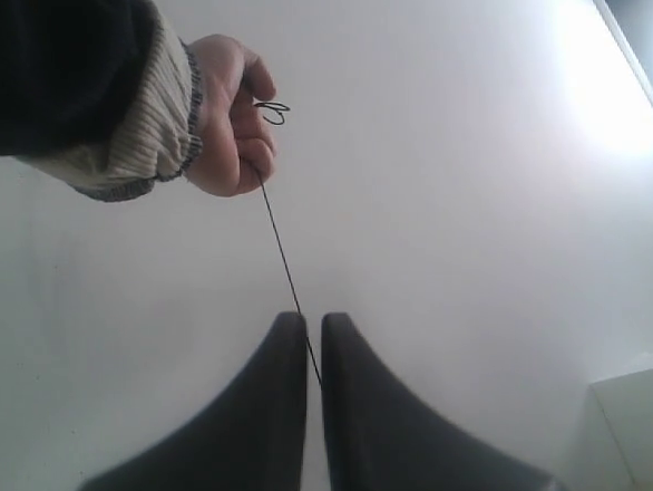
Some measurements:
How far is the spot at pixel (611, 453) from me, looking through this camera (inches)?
51.9in.
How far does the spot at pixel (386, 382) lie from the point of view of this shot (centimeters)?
8.6cm.
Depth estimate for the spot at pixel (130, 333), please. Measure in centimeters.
68.5cm.
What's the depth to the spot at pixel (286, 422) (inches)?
2.9in.
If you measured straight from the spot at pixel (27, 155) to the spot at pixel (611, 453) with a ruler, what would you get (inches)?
57.3in.
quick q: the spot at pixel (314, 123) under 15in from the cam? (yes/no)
No.
